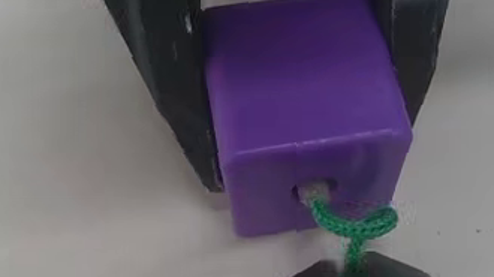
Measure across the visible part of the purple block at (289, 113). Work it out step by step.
Physical size ≈ 2.8 cm
Edge pixels: (215, 125), (401, 96)
Size in the image = √((401 − 215)² + (125 − 96)²) = 188 px
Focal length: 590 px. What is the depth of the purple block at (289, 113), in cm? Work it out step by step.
Depth = focal length × physical size ÷ size in the image = 590 × 2.8 ÷ 188 = 8.8 cm
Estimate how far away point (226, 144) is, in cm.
8.5
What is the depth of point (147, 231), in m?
0.109
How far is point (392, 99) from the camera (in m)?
0.088
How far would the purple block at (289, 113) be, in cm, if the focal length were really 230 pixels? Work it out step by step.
Depth = focal length × physical size ÷ size in the image = 230 × 2.8 ÷ 188 = 3.4 cm
